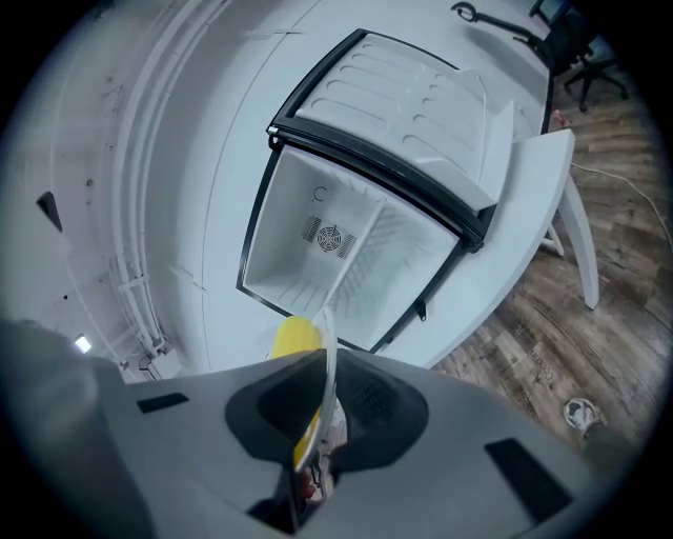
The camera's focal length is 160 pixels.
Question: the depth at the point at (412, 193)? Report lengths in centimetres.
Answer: about 24.0 cm

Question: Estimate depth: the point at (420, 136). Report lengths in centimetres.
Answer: about 20.9 cm

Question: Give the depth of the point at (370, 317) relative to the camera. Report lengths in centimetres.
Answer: about 52.0 cm

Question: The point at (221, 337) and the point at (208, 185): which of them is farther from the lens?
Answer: the point at (221, 337)

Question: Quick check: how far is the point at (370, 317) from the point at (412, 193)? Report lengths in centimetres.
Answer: about 40.4 cm

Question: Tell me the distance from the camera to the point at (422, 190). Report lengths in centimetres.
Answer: about 22.7 cm

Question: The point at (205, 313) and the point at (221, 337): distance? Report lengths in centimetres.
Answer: about 36.9 cm

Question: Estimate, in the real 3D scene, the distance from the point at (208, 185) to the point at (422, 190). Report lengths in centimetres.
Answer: about 145.7 cm

